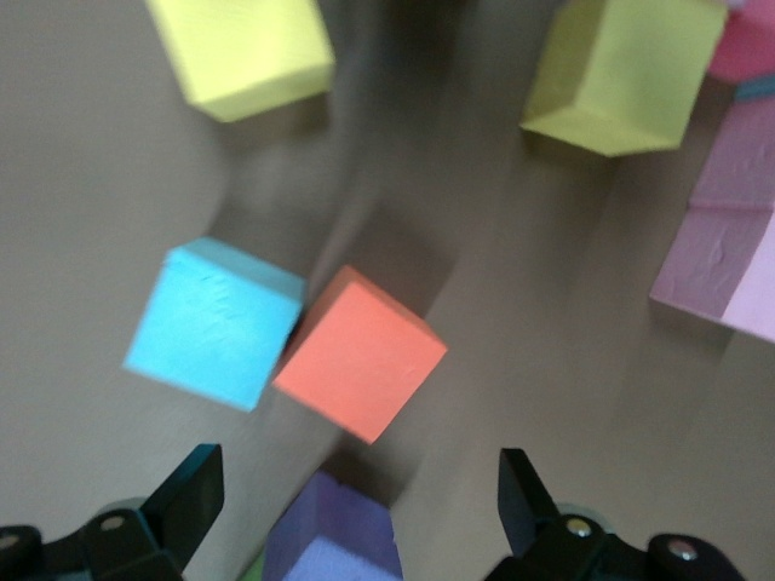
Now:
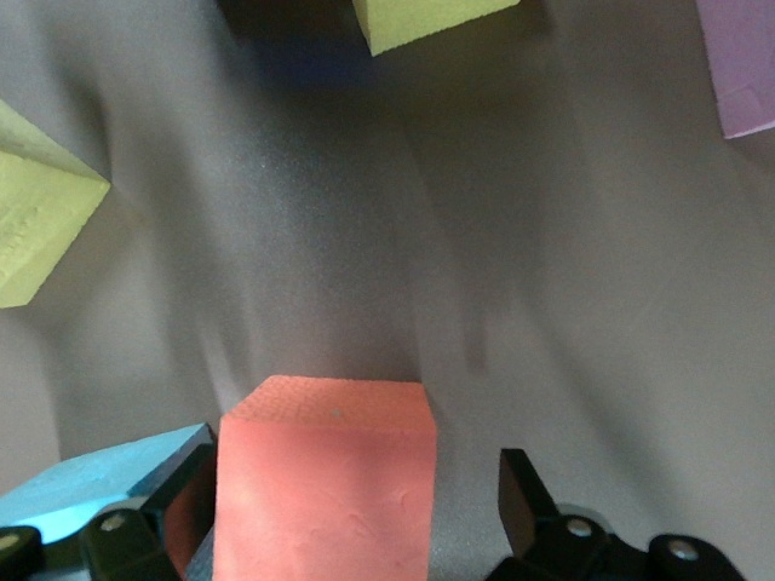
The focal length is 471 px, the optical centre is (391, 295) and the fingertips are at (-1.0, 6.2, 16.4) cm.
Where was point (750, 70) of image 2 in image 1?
[679, 271]
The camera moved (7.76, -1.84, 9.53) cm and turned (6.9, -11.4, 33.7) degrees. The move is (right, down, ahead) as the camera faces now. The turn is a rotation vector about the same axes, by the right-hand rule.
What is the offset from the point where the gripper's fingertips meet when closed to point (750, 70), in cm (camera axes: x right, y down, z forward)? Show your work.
In image 1: (679, 271)
Lens distortion: small
Without the rotation = (679, 271) rotated by (-6.9, 11.4, -33.7) degrees = (756, 121)
Parallax in y = 121 - 70 = 51 px
Pixels from centre = 121 - 295 = -174 px
Depth = (focal length * move down - pixels from centre * move ahead) / parallax = (471 * (-1.84) - (-174) * 9.53) / 51 = (-866.64 - (-1658.22)) / 51 = 791.58 / 51 = 15.5 cm
Right of the camera = (x - centre x) * depth / focal length = (750 - 391) * 15.5 / 471 = 11.8 cm
Down from the camera = (y - centre y) * depth / focal length = (70 - 295) * 15.5 / 471 = -7.4 cm
Offset = (right, down, depth) - fingertips = (11.8, -7.4, 15.5) - (-1.0, 6.2, 16.4) = (12.8, -13.6, -0.9) cm
Between the fingers? no
